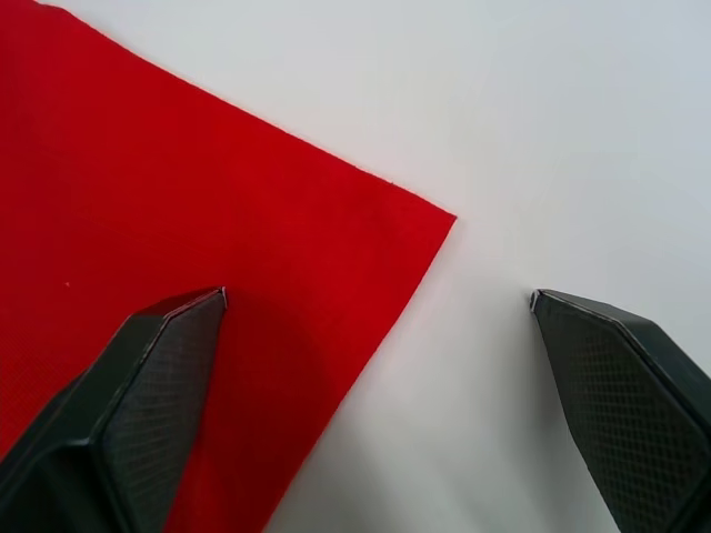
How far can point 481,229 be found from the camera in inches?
4.23

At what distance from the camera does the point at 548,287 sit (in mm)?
104

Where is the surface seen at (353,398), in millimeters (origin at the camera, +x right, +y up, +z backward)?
(0, -29, -94)

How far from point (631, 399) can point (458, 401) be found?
36mm

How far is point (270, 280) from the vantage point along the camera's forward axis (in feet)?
0.34

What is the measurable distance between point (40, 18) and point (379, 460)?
6.80 inches

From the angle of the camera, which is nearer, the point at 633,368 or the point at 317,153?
the point at 633,368

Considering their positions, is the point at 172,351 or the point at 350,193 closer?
the point at 172,351

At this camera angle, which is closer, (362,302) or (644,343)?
(644,343)

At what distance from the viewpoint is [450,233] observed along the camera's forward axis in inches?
4.22

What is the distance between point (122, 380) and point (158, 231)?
58 mm

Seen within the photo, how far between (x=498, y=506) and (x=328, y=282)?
0.196 ft

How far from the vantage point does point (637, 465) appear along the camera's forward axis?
64 millimetres

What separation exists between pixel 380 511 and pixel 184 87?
12.5cm

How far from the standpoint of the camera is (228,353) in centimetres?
9.6

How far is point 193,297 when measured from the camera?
0.278 feet

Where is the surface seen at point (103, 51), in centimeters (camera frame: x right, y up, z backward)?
(-8.1, 6.7, -13.7)

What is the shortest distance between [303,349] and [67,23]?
0.449 ft

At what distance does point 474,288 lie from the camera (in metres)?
0.10

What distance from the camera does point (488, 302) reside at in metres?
0.10

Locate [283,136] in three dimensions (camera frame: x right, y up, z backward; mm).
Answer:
(-20, 35, -120)
